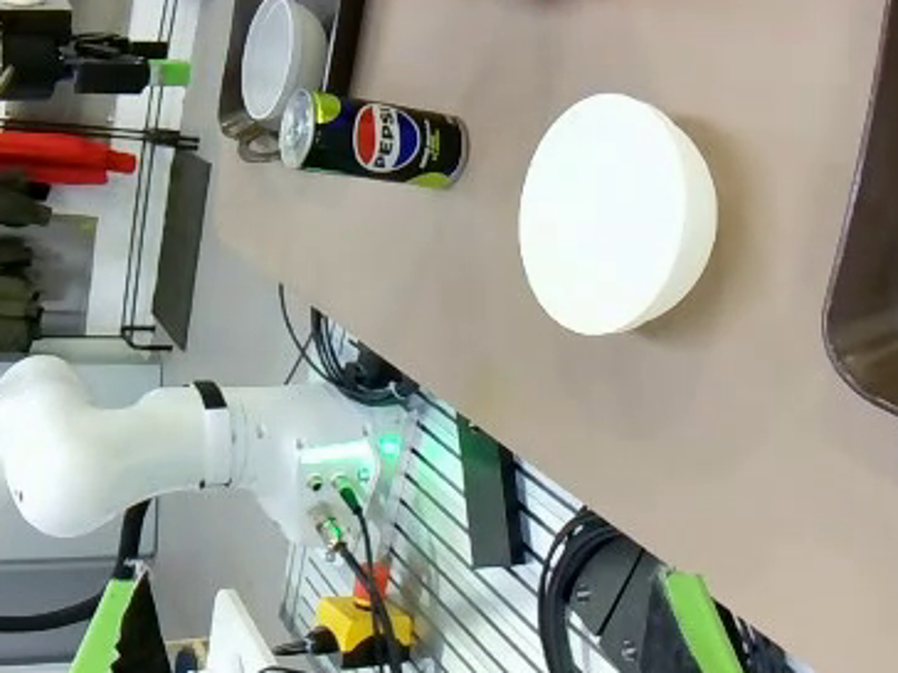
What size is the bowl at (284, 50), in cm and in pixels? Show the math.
Actual size: about 11.3 cm
Edge pixels: (273, 127), (294, 0)
Size in the image = sqrt((294 - 273)^2 + (127 - 0)^2) = 129 px
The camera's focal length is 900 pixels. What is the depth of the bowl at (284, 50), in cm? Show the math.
Distance = focal length * actual size / size in the image = 900 * 11.3 / 129 = 78.8 cm
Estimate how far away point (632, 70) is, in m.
0.453
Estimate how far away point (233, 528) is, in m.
3.399
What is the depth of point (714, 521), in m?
0.400
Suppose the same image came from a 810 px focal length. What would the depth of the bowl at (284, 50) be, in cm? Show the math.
Distance = focal length * actual size / size in the image = 810 * 11.3 / 129 = 71.0 cm
